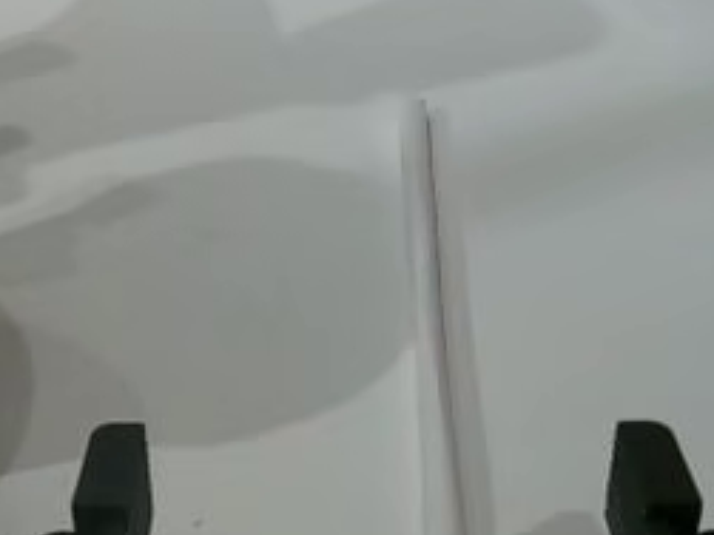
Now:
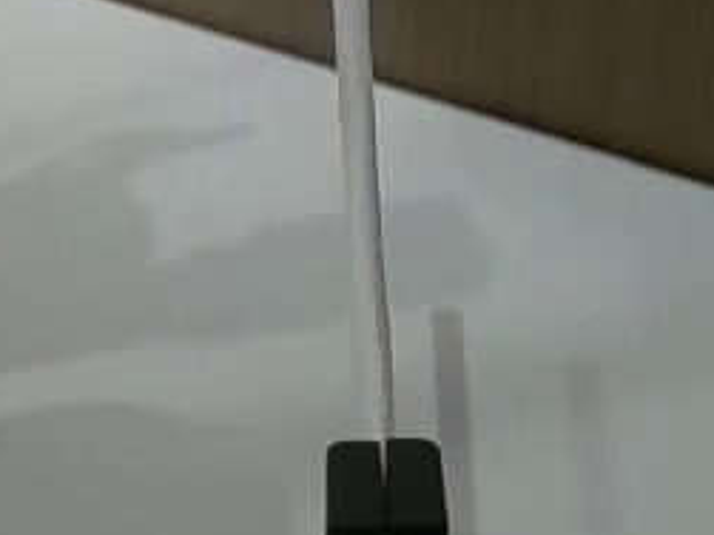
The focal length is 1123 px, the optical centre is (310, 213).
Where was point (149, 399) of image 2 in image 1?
[288, 155]
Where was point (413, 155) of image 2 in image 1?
out of view
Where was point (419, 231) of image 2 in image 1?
out of view
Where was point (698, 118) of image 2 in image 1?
out of view
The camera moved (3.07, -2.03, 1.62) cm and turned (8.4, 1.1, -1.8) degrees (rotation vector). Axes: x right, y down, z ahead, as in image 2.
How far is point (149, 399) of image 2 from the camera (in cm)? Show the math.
In image 1: (288, 155)
Lens distortion: small
Corrected for the turn = (288, 155) rotated by (-8.4, -1.1, 1.8) degrees = (266, 319)
Shift in x = 266 - 149 = 117 px
Pixels from centre = 266 - 310 = -44 px
Depth = (focal length * move right - pixels from centre * move ahead) / shift = (1123 * 3.07 - (-44) * 1.62) / 117 = (3447.61 - (-71.28)) / 117 = 3518.89 / 117 = 30.1 cm
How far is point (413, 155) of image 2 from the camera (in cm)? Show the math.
In image 1: out of view, so can't triangulate
Depth ≈ 40.3 cm
